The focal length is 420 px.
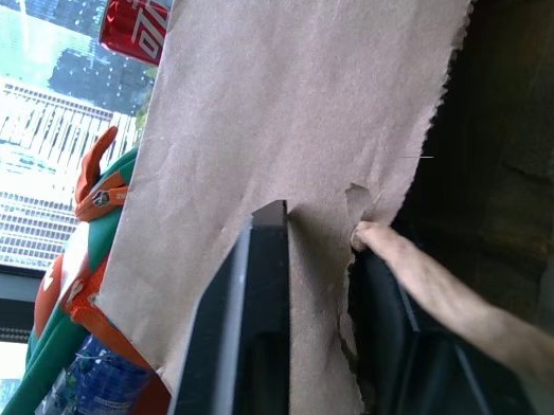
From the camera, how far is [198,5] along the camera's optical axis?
141mm

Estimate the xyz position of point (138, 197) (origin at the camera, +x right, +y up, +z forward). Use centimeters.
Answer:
(-4.8, 0.4, 14.7)

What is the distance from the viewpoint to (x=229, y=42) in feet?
0.428

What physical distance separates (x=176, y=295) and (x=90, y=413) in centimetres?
20.3

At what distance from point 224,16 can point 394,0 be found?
63 mm

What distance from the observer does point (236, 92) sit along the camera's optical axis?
0.127 m

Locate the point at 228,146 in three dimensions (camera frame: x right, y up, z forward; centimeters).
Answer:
(-1.5, 1.8, 12.7)

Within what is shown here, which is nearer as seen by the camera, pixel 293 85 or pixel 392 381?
pixel 392 381

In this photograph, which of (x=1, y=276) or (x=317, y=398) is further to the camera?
(x=1, y=276)

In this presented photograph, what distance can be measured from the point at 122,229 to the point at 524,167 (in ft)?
0.415

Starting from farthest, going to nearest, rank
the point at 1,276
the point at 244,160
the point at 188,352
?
the point at 1,276 > the point at 244,160 > the point at 188,352

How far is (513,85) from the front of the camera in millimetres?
106

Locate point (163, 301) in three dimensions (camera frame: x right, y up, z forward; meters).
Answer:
(-0.036, -0.030, 0.134)

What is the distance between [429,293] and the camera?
0.216ft

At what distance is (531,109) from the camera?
0.102m

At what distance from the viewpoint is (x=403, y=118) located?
0.085 m

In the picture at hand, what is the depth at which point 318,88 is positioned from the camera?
10.6cm

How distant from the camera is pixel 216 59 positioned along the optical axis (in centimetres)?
13.3

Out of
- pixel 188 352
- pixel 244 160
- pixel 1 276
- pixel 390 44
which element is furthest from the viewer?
pixel 1 276

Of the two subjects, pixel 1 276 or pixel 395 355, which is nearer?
pixel 395 355

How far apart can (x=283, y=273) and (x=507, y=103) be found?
0.258ft

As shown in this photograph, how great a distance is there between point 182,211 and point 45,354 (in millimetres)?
227

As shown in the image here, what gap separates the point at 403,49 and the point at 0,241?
3.139 ft
